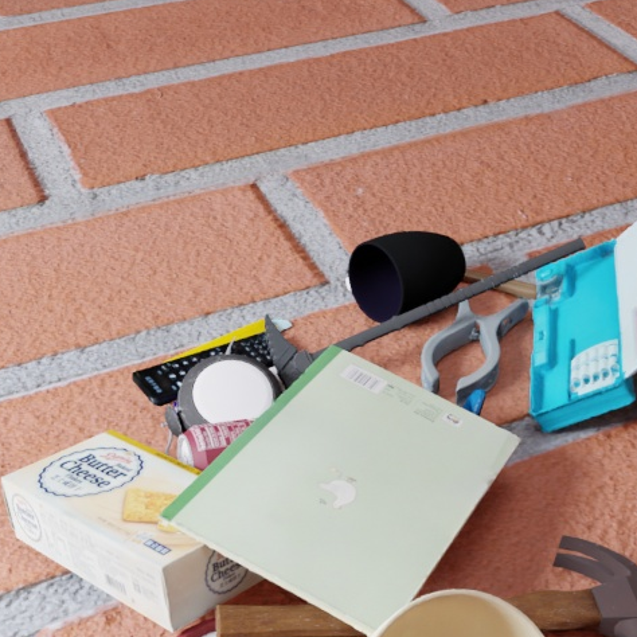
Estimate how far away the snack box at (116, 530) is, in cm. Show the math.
Edge pixels: (27, 465), (241, 593)
Actual span across the line of sight ≈ 18.7 cm
Apparent span = sqrt((241 - 27)^2 + (593 - 465)^2) = 249 px
Focal length ≈ 1230 px
Distance from the camera = focal length * actual span / apparent span = 1230 * 18.7 / 249 = 92.4 cm
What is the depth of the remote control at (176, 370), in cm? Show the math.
Edge pixels: (141, 390), (269, 348)
Actual span across the line of sight ≈ 12.5 cm
Apparent span = sqrt((269 - 141)^2 + (390 - 348)^2) = 135 px
Distance from the camera = focal length * actual span / apparent span = 1230 * 12.5 / 135 = 113.9 cm
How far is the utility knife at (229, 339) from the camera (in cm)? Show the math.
Edge pixels: (166, 360), (292, 326)
Actual span across the line of sight ≈ 12.4 cm
Apparent span = sqrt((292 - 166)^2 + (360 - 326)^2) = 131 px
Distance from the camera = focal length * actual span / apparent span = 1230 * 12.4 / 131 = 116.4 cm
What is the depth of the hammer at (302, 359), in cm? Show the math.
Edge pixels: (265, 333), (584, 248)
Actual span across the line of sight ≈ 31.0 cm
Apparent span = sqrt((584 - 265)^2 + (333 - 248)^2) = 330 px
Distance from the camera = focal length * actual span / apparent span = 1230 * 31.0 / 330 = 115.5 cm
